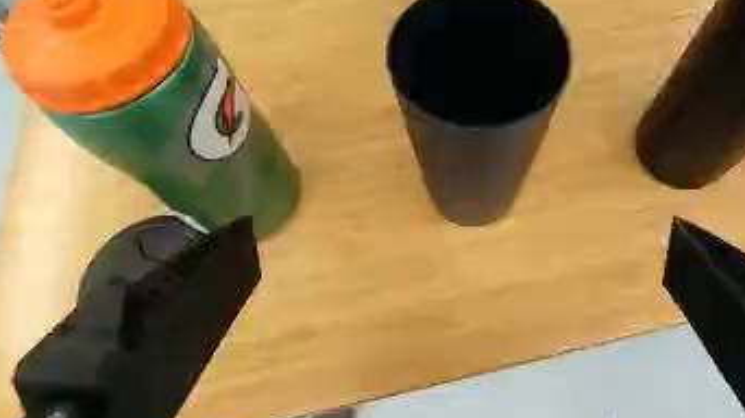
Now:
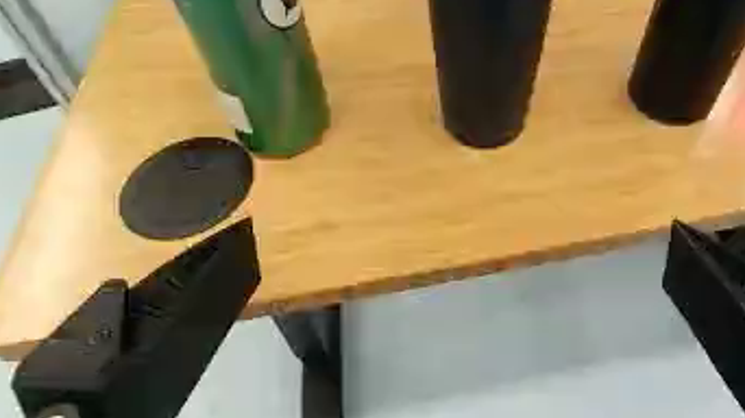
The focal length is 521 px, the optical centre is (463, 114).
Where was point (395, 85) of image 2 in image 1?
[374, 138]
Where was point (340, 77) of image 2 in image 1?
[311, 125]
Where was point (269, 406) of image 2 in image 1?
hidden
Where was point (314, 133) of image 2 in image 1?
[284, 216]
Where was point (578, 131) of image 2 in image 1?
[577, 199]
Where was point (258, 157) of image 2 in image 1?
hidden
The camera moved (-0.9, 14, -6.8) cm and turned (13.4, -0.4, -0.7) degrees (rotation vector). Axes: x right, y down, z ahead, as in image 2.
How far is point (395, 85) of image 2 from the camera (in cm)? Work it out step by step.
Match in image 1: (374, 138)
Lens distortion: small
With the camera's turn undone = (374, 138) rotated by (-13.4, 0.4, 0.7) degrees = (373, 263)
Parallax in y = 263 - 85 = 178 px
Pixels from centre = 263 - 114 = 149 px
Depth = (focal length × move down - pixels from centre × move ahead) / parallax = (521 × 14 - 149 × (-6.8)) / 178 = (7294 - (-1013.2)) / 178 = 8307.2 / 178 = 46.7 cm
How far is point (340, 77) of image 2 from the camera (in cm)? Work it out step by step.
Match in image 1: (311, 125)
Lens distortion: small
With the camera's turn undone = (311, 125) rotated by (-13.4, 0.4, 0.7) degrees = (309, 248)
Parallax in y = 248 - 77 = 171 px
Pixels from centre = 248 - 114 = 134 px
Depth = (focal length × move down - pixels from centre × move ahead) / parallax = (521 × 14 - 134 × (-6.8)) / 171 = (7294 - (-911.2)) / 171 = 8205.2 / 171 = 48.0 cm
